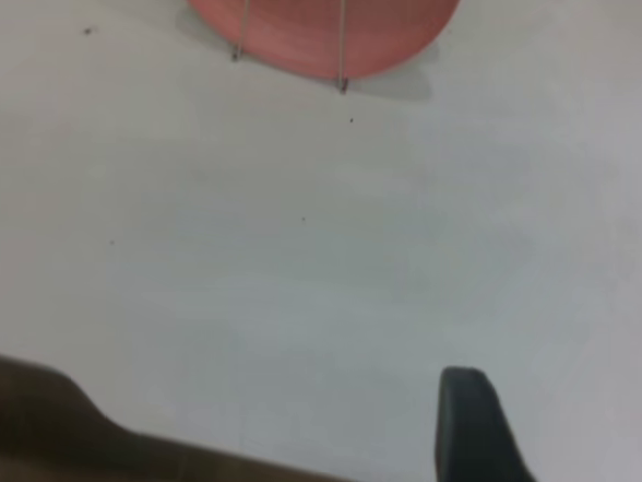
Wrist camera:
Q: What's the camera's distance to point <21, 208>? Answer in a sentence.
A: Its depth is about 44.0 cm.
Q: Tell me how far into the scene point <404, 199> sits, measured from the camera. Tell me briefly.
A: About 47.2 cm.
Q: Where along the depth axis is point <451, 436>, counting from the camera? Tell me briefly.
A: Around 10.2 cm.
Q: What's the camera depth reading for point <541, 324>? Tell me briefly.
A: Maybe 44.5 cm.
